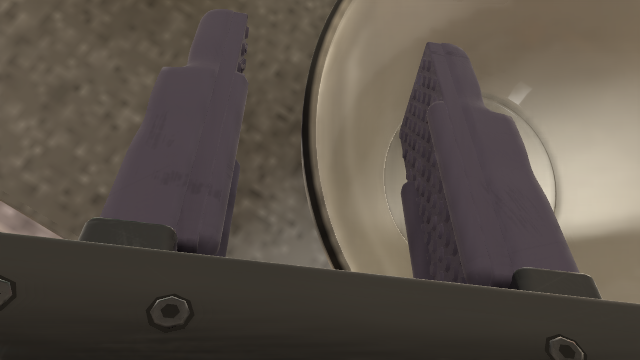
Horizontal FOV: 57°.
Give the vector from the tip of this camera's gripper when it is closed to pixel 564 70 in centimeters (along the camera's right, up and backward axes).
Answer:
(8.7, 1.4, -6.7)

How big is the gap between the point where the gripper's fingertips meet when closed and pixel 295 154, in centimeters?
6.7

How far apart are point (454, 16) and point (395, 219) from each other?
0.073 m

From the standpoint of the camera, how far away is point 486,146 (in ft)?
0.366

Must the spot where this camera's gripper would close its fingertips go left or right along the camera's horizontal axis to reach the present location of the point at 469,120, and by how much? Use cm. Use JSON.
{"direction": "right", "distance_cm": 2.7}

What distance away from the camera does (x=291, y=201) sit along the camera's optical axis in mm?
211

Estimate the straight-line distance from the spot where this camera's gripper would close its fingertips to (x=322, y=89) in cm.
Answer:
1.4

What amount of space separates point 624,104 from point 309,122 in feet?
0.433

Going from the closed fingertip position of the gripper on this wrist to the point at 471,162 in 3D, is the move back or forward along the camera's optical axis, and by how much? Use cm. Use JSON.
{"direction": "back", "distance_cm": 4.3}

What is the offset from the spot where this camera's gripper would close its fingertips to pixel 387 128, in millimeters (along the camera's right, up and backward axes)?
(22, -8, -59)

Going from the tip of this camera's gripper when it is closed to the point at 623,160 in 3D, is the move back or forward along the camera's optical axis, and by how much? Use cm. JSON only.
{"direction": "forward", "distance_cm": 6.5}

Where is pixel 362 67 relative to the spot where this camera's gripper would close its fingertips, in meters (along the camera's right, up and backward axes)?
(0.011, 0.010, -0.041)

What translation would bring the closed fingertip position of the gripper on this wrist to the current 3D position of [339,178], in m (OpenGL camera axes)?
(0.004, -0.026, -0.035)

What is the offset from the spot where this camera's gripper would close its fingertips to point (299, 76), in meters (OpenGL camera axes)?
(-0.010, 0.012, -0.070)

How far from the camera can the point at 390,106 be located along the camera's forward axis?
210 mm

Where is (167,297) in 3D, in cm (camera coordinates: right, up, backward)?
(-1.6, -1.2, -6.3)

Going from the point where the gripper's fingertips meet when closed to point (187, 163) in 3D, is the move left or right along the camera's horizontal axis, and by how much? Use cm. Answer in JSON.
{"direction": "left", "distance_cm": 2.3}

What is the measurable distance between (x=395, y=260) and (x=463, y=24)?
0.086 m

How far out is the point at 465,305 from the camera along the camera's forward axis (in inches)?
2.70

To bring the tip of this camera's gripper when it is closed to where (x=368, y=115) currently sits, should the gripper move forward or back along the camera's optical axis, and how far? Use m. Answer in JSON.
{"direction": "forward", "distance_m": 0.051}
